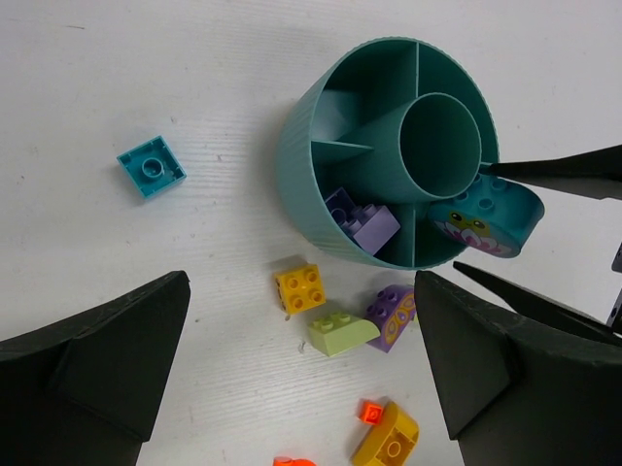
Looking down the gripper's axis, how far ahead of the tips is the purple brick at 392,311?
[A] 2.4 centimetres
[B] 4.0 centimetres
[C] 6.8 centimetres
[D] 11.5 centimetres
C
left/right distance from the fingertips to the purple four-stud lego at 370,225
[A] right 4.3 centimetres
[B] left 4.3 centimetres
A
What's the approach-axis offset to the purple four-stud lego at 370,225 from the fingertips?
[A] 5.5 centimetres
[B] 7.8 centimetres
B
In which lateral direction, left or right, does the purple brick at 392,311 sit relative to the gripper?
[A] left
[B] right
B
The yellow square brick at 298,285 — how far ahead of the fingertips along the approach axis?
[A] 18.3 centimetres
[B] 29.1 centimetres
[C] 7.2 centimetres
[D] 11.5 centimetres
C
